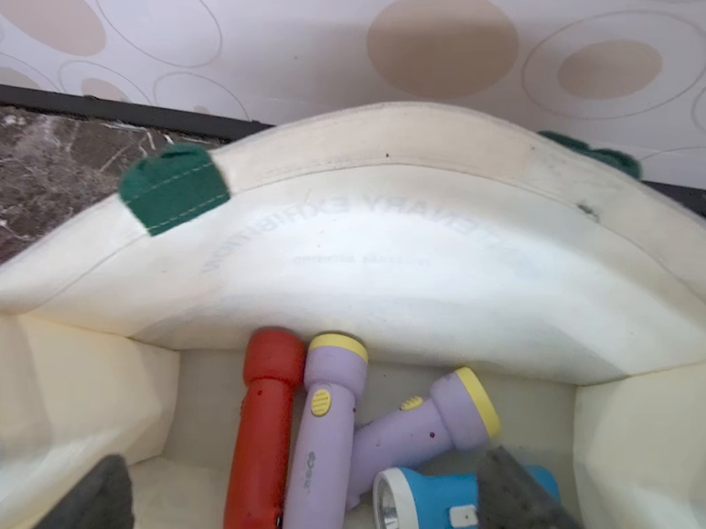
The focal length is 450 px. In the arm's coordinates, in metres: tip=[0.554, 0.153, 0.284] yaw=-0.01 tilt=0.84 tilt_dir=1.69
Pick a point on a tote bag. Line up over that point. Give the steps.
Tote bag: at (356, 255)
Spot straight below the gripper: (350, 431)
Offset right in the image ≈ 0.010 m
Offset up in the image ≈ 0.090 m
Image right, in the arm's axes = (cos(yaw), sin(yaw)) = (cos(-0.01), sin(-0.01)) = (1.000, -0.010)
Image up, in the arm's axes = (-sin(yaw), cos(yaw)) = (0.010, 1.000)
Move = offset right · image right + offset up · image up = 0.010 · (1.000, -0.010) + 0.090 · (0.010, 1.000) = (0.011, 0.090) m
Goal = tip + move = (0.554, 0.153) + (0.011, 0.090) = (0.565, 0.243) m
Length of the move = √(0.011² + 0.090²) = 0.091 m
Lined up already (within 0.02 m)? 0.091 ≥ 0.02, so no
